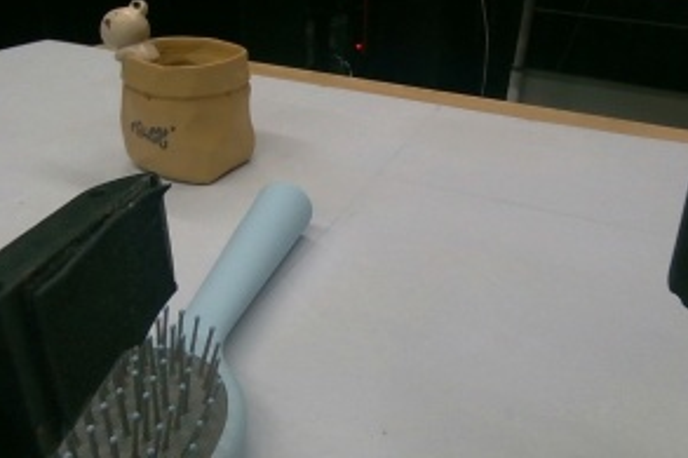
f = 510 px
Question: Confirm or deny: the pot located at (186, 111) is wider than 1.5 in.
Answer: Yep.

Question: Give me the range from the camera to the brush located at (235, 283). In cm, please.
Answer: 20.9 cm.

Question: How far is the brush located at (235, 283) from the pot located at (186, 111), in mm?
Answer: 129 mm.

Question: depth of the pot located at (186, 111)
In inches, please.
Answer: 11.6 in.

